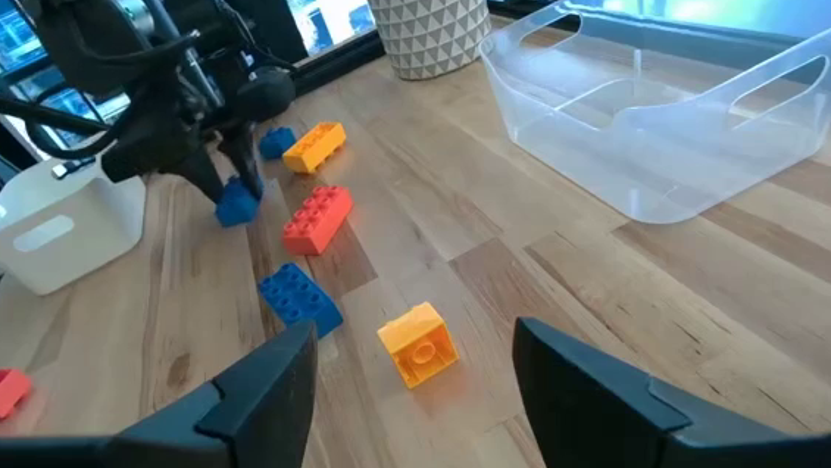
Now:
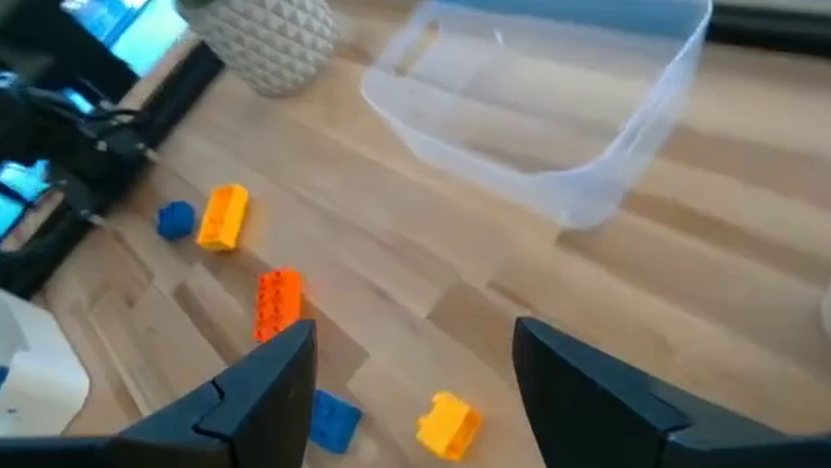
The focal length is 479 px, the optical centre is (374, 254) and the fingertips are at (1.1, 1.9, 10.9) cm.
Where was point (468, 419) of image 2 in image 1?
[437, 338]
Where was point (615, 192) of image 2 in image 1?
[702, 199]
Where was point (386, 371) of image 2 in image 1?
[385, 293]
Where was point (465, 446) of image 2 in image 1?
[425, 376]
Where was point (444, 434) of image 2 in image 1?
[402, 339]
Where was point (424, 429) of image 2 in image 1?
[388, 326]
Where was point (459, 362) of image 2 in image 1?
[459, 304]
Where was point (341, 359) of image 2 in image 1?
[349, 275]
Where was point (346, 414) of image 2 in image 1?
[329, 310]
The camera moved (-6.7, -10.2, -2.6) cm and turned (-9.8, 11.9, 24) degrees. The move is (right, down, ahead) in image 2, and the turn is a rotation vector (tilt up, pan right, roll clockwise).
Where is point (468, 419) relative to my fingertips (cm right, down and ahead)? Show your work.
Match in image 1: (437, 338)
Lens distortion: small
Without the rotation = (437, 338) rotated by (9.8, -11.9, -24) degrees = (351, 245)
Shift in y = 245 - 419 = -174 px
Pixels from centre = 245 - 254 = -9 px
Depth = (focal length × move down - pixels from centre × move ahead) / shift = (479 × (-10.2) - (-9) × (-2.6)) / (-174) = (-4885.8 - 23.4) / (-174) = -4909.2 / (-174) = 28.2 cm
Right of the camera = (x - centre x) × depth / focal length = (468 - 374) × 28.2 / 479 = 5.5 cm
Down from the camera = (y - centre y) × depth / focal length = (419 - 254) × 28.2 / 479 = 9.7 cm
Offset = (right, down, depth) - fingertips = (5.5, 9.7, 28.2) - (1.1, 1.9, 10.9) = (4.4, 7.8, 17.3) cm
Would closing now pinch that exact spot? no
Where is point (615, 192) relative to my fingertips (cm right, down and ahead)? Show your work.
Match in image 1: (702, 199)
Lens distortion: small
Without the rotation = (702, 199) rotated by (9.8, -11.9, -24) degrees = (525, 21)
Shift in y = 21 - 192 = -171 px
Pixels from centre = 21 - 254 = -233 px
Depth = (focal length × move down - pixels from centre × move ahead) / shift = (479 × (-10.2) - (-233) × (-2.6)) / (-171) = (-4885.8 - 605.8) / (-171) = -5491.6 / (-171) = 32.1 cm
Right of the camera ≈ 16.3 cm
Down from the camera ≈ -4.2 cm
Offset = (right, down, depth) - fingertips = (16.3, -4.2, 32.1) - (1.1, 1.9, 10.9) = (15.2, -6.1, 21.2) cm
Would closing now pinch that exact spot? no
